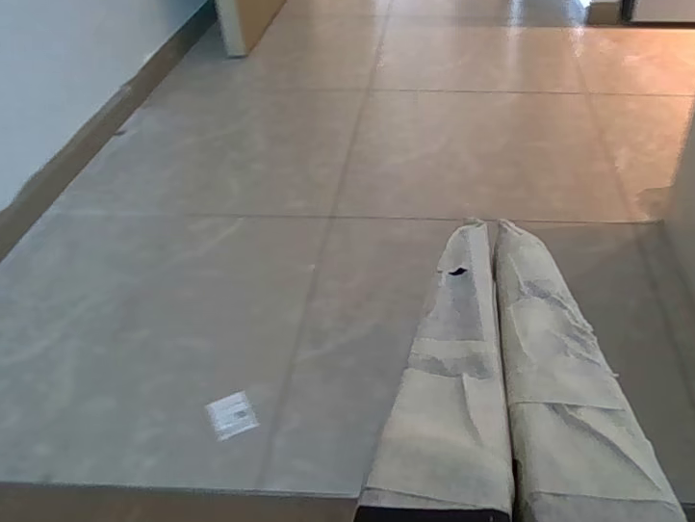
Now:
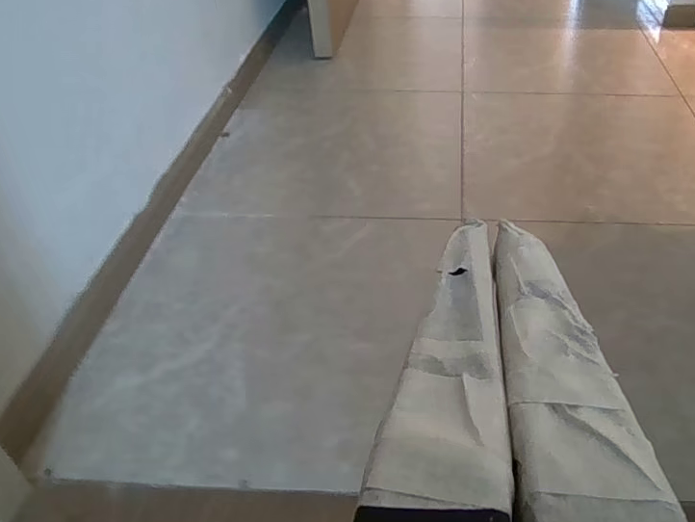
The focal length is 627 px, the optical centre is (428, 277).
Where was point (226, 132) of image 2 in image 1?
[121, 131]
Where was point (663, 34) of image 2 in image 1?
[586, 31]
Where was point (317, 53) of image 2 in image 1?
[229, 52]
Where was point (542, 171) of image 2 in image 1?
[425, 169]
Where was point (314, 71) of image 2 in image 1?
[225, 70]
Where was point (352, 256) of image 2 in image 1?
[213, 254]
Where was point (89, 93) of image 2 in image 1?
out of view
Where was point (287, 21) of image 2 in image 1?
[209, 21]
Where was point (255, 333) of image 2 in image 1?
[97, 330]
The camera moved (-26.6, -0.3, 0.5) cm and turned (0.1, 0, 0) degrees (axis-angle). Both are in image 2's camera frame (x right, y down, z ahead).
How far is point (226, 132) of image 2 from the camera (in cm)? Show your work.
Same point in image 1: (121, 131)
Lens distortion: small
Without the rotation = (121, 131) rotated by (-0.1, 0, 0) degrees = (121, 132)
Disparity in x = 121 - 226 = -105 px
Pixels from centre = 121 - 428 = -307 px
Depth = (focal length × move right - pixels from centre × move ahead) / disparity = (627 × (-26.6) - (-307) × 0.5) / (-105) = (-16678.2 - (-153.5)) / (-105) = -16524.7 / (-105) = 157.4 cm
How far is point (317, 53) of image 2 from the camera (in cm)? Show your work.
Same point in image 1: (229, 52)
Lens distortion: small
Without the rotation = (229, 52) rotated by (-0.1, 0, 0) degrees = (229, 53)
Disparity in x = 229 - 317 = -88 px
Pixels from centre = 229 - 428 = -199 px
Depth = (focal length × move right - pixels from centre × move ahead) / disparity = (627 × (-26.6) - (-199) × 0.5) / (-88) = (-16678.2 - (-99.5)) / (-88) = -16578.7 / (-88) = 188.4 cm
